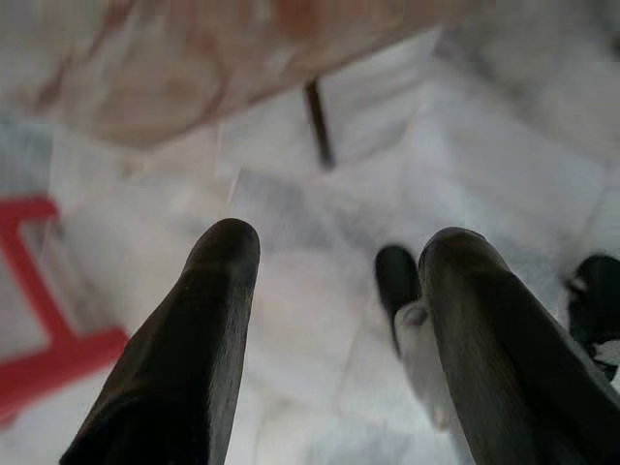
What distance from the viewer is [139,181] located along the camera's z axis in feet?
2.293

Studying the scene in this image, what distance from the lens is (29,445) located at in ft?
2.491

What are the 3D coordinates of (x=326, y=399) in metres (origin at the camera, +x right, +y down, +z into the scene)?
(0.027, 0.288, 0.665)

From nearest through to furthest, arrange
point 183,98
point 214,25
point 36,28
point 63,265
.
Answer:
point 36,28
point 214,25
point 183,98
point 63,265

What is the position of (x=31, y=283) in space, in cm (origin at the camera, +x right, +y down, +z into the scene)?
(-44.7, 8.6, 62.7)

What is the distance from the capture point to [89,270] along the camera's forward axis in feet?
2.406

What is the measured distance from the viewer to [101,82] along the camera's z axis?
285 mm

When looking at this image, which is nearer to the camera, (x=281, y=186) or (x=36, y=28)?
(x=36, y=28)

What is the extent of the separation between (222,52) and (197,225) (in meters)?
0.424

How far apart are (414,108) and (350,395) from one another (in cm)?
48.6

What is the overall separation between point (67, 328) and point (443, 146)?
67.5 centimetres

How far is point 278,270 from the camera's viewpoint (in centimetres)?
66.6

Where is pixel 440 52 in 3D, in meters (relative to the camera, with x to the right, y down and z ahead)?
(0.205, -0.280, 0.621)

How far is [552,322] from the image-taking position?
74 millimetres

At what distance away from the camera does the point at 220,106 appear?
0.388 meters

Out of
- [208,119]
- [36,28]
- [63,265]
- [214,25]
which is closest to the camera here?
[36,28]

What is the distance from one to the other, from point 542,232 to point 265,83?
496mm

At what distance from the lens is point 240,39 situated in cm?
29.1

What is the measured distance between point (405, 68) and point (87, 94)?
1.592 ft

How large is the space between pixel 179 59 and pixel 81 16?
3.05 inches

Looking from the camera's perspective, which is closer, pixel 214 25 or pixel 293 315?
pixel 214 25

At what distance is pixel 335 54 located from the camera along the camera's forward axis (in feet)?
1.195

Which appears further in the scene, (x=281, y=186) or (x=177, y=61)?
(x=281, y=186)
